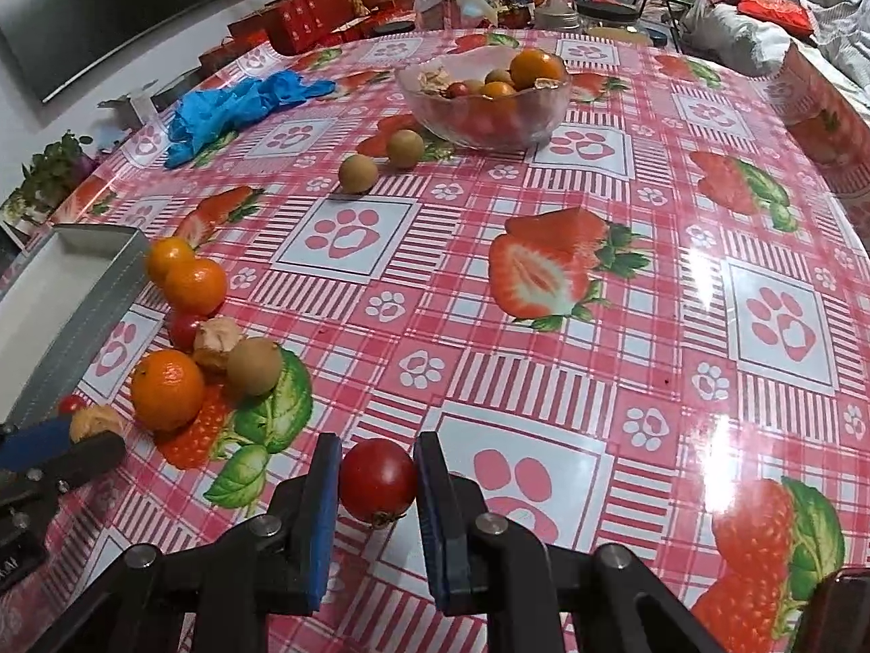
Input: To centre the brown fruit at column 255, row 363 in the photo, should the camera be panned left or right?
Output: left
Input: A robot reported the brown fruit at column 255, row 363 as the less distant object compared with the red cherry tomato at column 379, row 476. Was that report accurate?
Output: no
Input: Would the red cherry tomato at column 379, row 476 need a longer hook than the brown fruit at column 255, row 363 to pull it in to the camera?
Output: no
